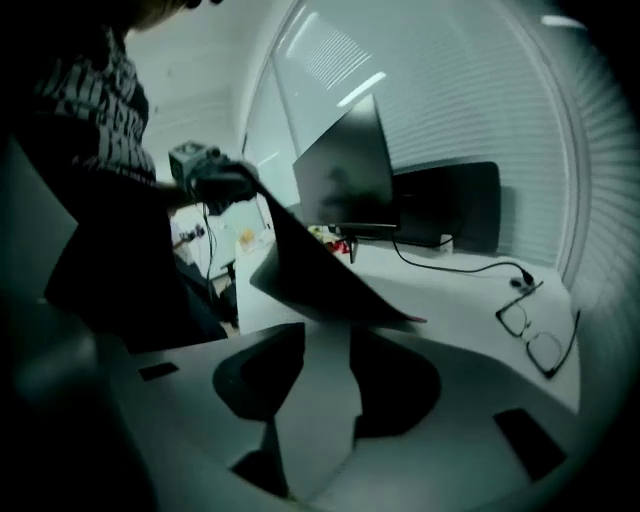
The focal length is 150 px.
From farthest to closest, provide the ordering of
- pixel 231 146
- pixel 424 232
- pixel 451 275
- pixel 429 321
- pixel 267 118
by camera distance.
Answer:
1. pixel 231 146
2. pixel 267 118
3. pixel 424 232
4. pixel 451 275
5. pixel 429 321

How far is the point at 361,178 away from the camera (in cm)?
40.6

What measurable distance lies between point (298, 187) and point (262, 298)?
0.625 m

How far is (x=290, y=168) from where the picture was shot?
3.598 ft

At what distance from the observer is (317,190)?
0.637 metres

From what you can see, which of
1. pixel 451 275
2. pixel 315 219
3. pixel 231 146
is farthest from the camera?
pixel 231 146

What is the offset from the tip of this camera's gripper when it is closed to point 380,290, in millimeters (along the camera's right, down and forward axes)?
(143, 38, 229)

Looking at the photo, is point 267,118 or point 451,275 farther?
point 267,118

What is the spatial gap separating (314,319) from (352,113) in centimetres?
53.9

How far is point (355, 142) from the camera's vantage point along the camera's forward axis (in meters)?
0.371

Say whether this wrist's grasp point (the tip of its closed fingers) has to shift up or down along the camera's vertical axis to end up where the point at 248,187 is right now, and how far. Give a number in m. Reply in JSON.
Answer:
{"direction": "up", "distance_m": 0.158}

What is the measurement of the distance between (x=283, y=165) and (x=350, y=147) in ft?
3.193

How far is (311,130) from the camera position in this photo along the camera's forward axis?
743 mm

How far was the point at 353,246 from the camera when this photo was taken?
64.4cm

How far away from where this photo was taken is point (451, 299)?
9.39 inches

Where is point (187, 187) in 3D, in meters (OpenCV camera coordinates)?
(-0.252, -0.121, 0.214)

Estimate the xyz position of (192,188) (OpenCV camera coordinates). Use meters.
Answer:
(-0.234, -0.114, 0.211)

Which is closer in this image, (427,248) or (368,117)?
(368,117)

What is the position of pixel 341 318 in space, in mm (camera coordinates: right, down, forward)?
(38, 130, 279)

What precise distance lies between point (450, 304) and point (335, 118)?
33.08 inches

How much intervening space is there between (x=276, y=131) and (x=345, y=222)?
113.1 cm

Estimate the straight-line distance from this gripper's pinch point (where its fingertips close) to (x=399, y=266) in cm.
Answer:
37.7

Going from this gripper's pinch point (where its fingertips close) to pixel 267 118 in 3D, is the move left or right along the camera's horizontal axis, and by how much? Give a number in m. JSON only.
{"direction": "left", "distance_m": 0.496}

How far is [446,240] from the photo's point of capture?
15.00 inches

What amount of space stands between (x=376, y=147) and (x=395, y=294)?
0.358 m

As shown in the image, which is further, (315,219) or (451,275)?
(315,219)

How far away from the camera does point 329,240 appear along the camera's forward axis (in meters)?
0.757
